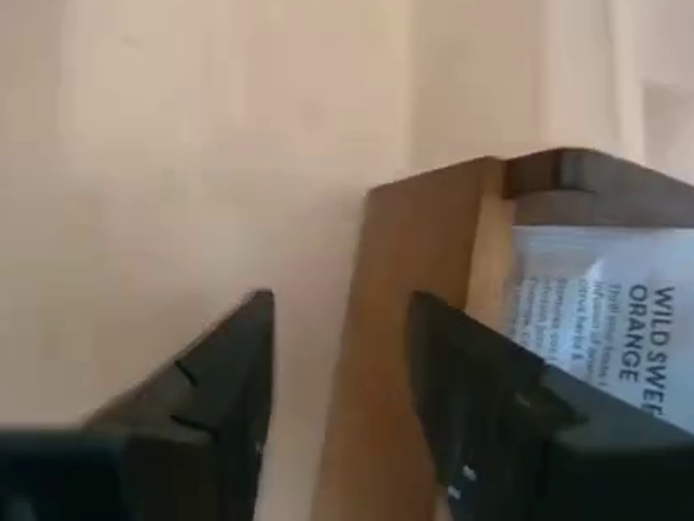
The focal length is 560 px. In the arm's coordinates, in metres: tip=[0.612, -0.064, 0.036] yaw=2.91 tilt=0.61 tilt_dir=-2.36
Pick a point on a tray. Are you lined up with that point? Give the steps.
Tray: at (421, 265)
Where the gripper would land if lowered vertically: (275, 323)
Gap right in the picture ≈ 0.020 m
Gap up in the picture ≈ 0.012 m
Picture right, in the arm's axes = (cos(yaw), sin(yaw)) = (cos(2.91), sin(2.91)) = (-0.973, 0.230)
Picture up, in the arm's axes = (-sin(yaw), cos(yaw)) = (-0.230, -0.973)
Move = gap right * picture right + gap up * picture up = 0.020 * (-0.973, 0.230) + 0.012 * (-0.230, -0.973) = (-0.022, -0.007) m
Target = tip + move = (0.612, -0.064) + (-0.022, -0.007) = (0.590, -0.071) m
Length of the move = sqrt((-0.022)^2 + (-0.007)^2) = 0.023 m
Lined up (within 0.02 m)? 0.023 >= 0.02, so no
